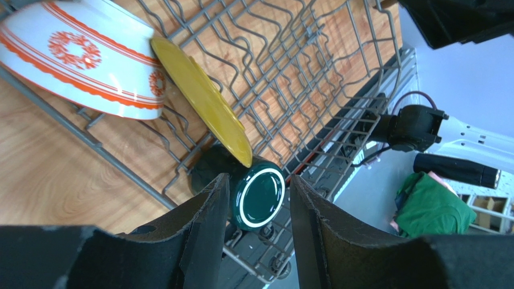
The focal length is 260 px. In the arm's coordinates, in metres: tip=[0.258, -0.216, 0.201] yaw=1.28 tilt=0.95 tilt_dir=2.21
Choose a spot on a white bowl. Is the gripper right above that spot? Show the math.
White bowl: pixel (75, 47)
Going straight down, the gripper lands at: (150, 141)
Error right in the image ≈ -0.074 m
Error up in the image ≈ 0.076 m
Image right, in the arm's axes = (cos(yaw), sin(yaw)) = (cos(1.28), sin(1.28)) = (0.287, 0.958)
Image up, in the arm's axes = (-sin(yaw), cos(yaw)) = (-0.958, 0.287)
Move = error right × image right + error up × image up = -0.074 × (0.287, 0.958) + 0.076 × (-0.958, 0.287) = (-0.094, -0.049) m
Target = tip + move = (0.258, -0.216) + (-0.094, -0.049) = (0.164, -0.265) m
Distance to move = √((-0.094)² + (-0.049)²) = 0.106 m
Lined up (within 0.02 m)? 0.106 ≥ 0.02, so no
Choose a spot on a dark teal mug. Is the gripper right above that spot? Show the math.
Dark teal mug: pixel (258, 183)
Going straight down, the gripper lands at: (150, 141)
Error right in the image ≈ 0.083 m
Error up in the image ≈ -0.043 m
Image right, in the arm's axes = (cos(yaw), sin(yaw)) = (cos(1.28), sin(1.28)) = (0.287, 0.958)
Image up, in the arm's axes = (-sin(yaw), cos(yaw)) = (-0.958, 0.287)
Move = error right × image right + error up × image up = 0.083 × (0.287, 0.958) + (-0.043) × (-0.958, 0.287) = (0.065, 0.067) m
Target = tip + move = (0.258, -0.216) + (0.065, 0.067) = (0.323, -0.149) m
Distance to move = √(0.065² + 0.067²) = 0.093 m
Lined up (within 0.02 m)? 0.093 ≥ 0.02, so no
